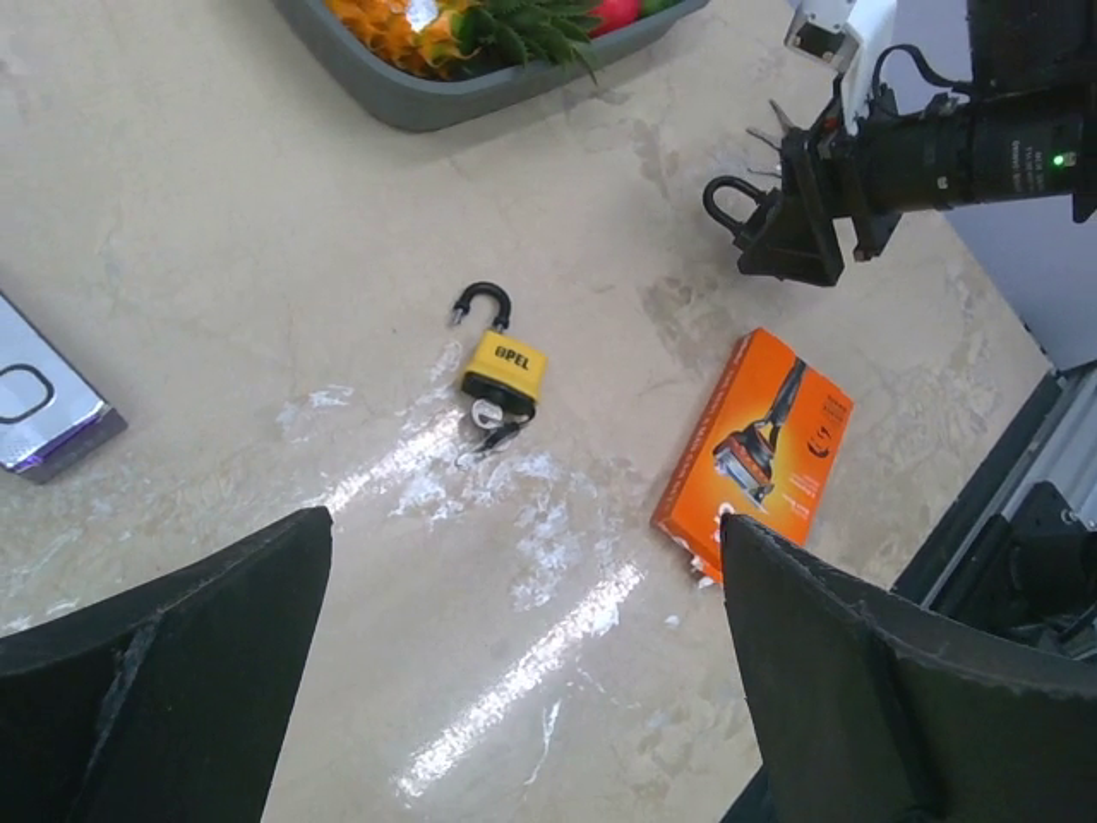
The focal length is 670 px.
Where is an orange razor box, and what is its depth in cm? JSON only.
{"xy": [760, 455], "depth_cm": 46.5}
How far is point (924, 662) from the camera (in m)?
0.071
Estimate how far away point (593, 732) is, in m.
0.387
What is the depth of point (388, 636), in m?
0.359
